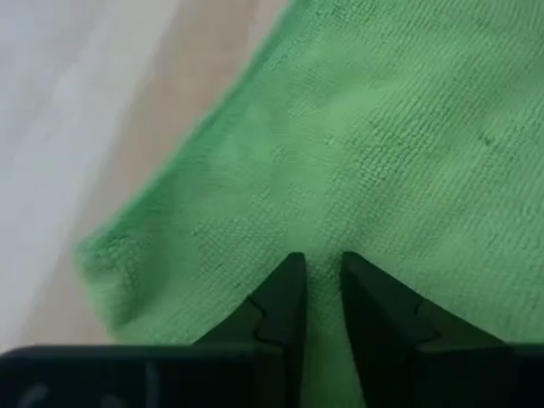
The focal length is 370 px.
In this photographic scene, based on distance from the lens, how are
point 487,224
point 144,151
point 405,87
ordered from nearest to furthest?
1. point 487,224
2. point 405,87
3. point 144,151

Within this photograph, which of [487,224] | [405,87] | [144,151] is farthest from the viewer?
[144,151]

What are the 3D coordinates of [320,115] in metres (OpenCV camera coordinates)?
(0.017, -0.032, 0.132)

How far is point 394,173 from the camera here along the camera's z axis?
4.56 inches

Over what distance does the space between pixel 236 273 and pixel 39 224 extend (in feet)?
0.298

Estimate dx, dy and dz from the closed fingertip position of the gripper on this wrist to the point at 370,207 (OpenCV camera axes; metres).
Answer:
(0.015, -0.019, 0.005)

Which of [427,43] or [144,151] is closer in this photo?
[427,43]

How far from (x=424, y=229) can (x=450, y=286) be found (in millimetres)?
18

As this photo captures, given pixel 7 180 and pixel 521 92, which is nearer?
pixel 521 92

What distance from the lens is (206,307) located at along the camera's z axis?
11.7cm

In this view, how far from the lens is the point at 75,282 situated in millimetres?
136

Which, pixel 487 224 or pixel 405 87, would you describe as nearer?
pixel 487 224

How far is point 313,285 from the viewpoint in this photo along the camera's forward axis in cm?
11.0

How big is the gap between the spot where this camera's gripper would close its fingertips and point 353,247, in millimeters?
12

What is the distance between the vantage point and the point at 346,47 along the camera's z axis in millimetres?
138

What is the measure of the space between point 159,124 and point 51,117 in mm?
60

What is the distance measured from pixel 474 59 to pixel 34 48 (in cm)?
22.4

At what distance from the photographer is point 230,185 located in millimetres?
129

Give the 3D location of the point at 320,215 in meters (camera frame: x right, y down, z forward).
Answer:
(0.016, 0.004, 0.117)

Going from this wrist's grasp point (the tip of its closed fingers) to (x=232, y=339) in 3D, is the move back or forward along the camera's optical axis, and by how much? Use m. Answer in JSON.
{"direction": "back", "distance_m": 0.050}

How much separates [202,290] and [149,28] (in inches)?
5.83

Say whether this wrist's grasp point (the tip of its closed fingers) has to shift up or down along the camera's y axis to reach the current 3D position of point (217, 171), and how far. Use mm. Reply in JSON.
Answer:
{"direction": "up", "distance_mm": 31}

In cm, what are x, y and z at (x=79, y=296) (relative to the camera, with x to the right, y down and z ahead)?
(-6.8, 3.3, 13.3)

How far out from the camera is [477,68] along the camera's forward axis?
12.4cm

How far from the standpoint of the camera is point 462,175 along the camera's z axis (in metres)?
0.113

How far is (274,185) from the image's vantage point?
0.411 ft
